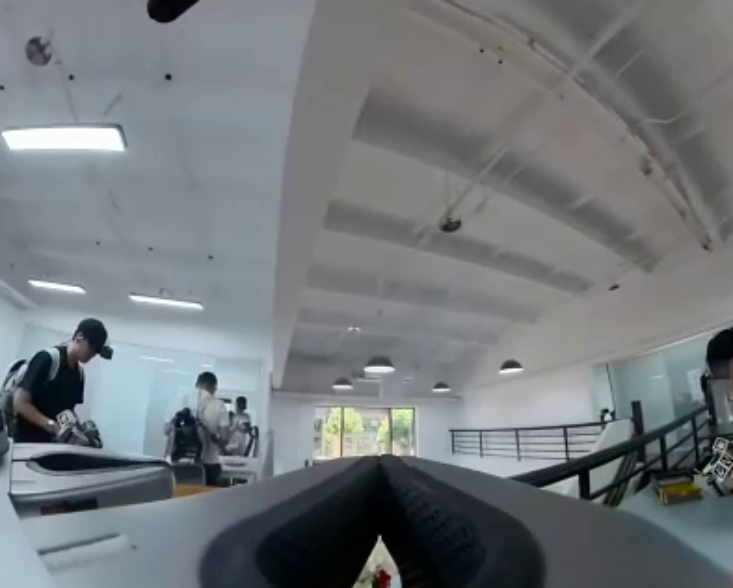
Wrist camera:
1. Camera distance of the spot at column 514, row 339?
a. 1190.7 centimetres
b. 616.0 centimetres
b
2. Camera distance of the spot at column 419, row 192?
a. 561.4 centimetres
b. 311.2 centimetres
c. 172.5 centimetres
b
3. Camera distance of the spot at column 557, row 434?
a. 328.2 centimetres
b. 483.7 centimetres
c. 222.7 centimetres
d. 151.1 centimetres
b
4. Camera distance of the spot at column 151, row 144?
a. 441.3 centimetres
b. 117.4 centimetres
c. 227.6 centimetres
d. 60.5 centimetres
c
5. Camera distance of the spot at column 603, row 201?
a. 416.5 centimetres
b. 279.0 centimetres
b
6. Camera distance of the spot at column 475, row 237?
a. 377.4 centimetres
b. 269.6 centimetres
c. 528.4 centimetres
a
